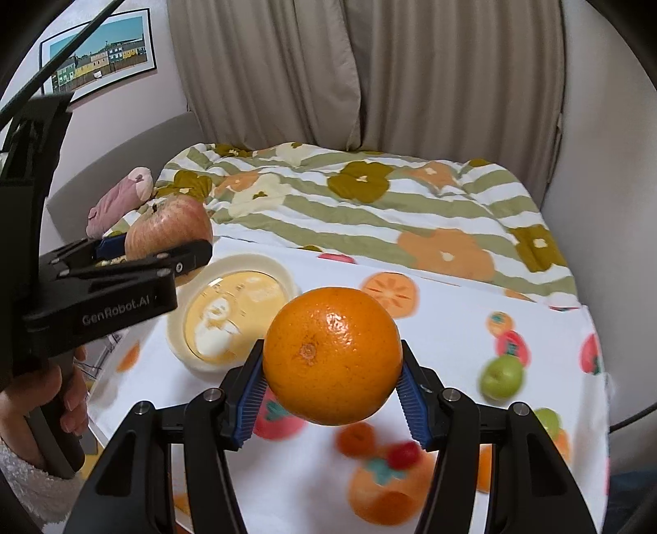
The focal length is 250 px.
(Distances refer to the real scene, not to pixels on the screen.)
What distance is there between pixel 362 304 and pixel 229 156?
58.25 inches

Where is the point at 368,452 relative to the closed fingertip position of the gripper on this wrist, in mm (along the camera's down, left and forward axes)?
(137, -39, 80)

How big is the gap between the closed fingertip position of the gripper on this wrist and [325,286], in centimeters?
23.9

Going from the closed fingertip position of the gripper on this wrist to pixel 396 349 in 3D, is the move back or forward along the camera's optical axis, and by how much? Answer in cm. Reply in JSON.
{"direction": "back", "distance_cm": 4.1}

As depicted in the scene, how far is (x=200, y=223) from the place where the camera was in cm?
16.3

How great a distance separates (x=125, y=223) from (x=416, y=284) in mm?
1080

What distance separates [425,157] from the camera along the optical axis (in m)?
1.137

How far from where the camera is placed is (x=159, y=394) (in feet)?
0.842

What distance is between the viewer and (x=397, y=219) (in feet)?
2.475

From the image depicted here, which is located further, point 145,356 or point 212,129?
point 212,129

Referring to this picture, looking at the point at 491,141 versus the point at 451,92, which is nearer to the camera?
the point at 451,92

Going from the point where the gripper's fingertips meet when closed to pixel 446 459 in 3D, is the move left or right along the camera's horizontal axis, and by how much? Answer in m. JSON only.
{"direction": "right", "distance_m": 0.027}

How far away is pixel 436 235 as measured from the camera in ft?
2.251

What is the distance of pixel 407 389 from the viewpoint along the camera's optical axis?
83mm

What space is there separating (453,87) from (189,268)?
1.291 metres

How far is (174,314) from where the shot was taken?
0.318 metres

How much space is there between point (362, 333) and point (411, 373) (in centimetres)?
2.4

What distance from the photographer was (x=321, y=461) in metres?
0.207

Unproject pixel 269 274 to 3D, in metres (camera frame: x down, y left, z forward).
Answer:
(-0.009, 0.090, 0.373)

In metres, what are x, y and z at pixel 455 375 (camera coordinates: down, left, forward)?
(0.111, -0.148, 0.255)

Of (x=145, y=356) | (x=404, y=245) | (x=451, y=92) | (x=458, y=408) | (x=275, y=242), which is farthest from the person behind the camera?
(x=451, y=92)

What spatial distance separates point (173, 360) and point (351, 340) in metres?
0.321

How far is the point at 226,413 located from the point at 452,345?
28.9cm

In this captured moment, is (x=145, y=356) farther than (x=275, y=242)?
No

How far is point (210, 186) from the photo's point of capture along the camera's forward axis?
101.6cm

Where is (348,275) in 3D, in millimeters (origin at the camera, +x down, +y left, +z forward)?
(-8, -29, 376)

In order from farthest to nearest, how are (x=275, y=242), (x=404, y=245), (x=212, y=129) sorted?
(x=212, y=129) > (x=275, y=242) > (x=404, y=245)
